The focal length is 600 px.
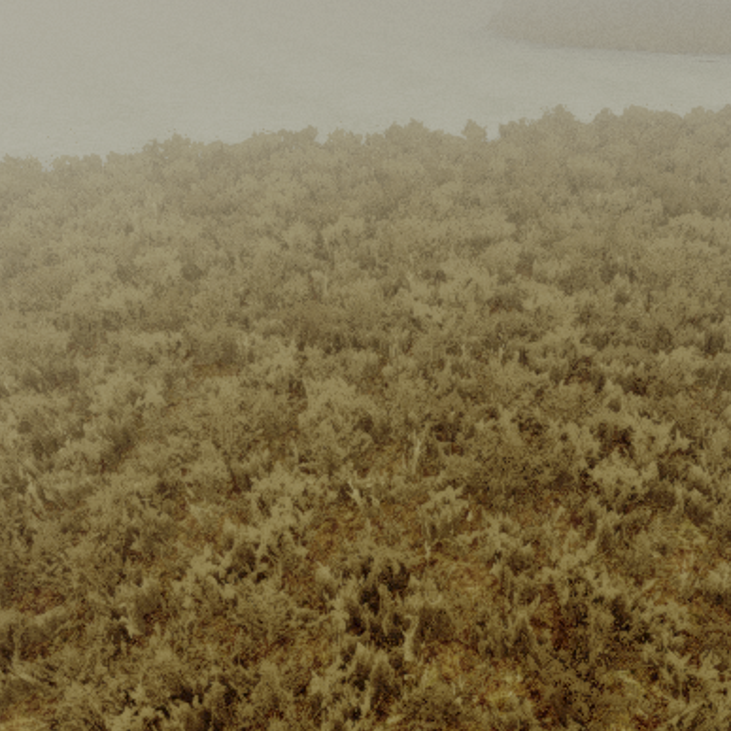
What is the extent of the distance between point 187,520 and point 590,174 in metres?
9.57

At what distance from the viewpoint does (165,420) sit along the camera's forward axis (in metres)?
6.03

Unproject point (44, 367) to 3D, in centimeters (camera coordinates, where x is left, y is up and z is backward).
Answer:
(342, -6, -707)

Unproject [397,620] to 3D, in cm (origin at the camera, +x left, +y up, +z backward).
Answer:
(-23, -177, -407)

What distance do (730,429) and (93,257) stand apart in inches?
324

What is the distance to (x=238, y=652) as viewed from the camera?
4.15 meters

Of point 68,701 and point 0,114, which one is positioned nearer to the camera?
point 68,701

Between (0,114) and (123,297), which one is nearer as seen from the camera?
(123,297)

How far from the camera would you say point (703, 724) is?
320 cm

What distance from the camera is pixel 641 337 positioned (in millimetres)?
6830

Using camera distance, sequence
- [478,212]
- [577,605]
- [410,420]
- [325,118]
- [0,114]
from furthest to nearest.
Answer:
[0,114] > [325,118] > [478,212] > [410,420] > [577,605]

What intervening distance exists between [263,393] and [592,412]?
3.07m

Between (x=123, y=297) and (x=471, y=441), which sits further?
(x=123, y=297)

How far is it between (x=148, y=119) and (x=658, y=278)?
17.4 meters

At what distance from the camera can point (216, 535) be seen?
201 inches

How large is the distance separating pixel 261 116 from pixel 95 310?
550 inches

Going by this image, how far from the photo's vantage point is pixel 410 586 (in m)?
4.16

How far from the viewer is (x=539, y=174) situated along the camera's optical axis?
1111 cm

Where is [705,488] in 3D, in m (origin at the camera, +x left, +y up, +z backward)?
(-2.91, -1.05, -4.78)

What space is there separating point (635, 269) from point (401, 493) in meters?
4.67

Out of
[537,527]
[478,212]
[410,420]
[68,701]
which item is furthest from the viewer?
[478,212]

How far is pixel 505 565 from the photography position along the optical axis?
4.36 m
